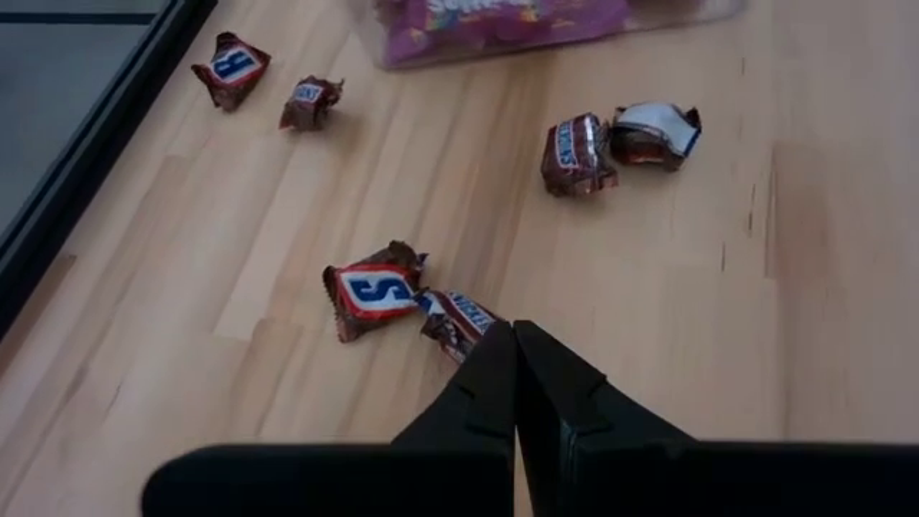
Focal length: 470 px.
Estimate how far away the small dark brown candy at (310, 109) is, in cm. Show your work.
Physical size ~ 2.9 cm
Edge pixels: (308, 129), (315, 78)
Size in pixels = sqrt((315 - 308)**2 + (129 - 78)**2) = 51 px
Distance from the camera = focal length * physical size / size in pixels = 470 * 2.9 / 51 = 26.7 cm
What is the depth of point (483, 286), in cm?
21.7
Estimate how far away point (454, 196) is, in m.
0.241
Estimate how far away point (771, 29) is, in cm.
24.7
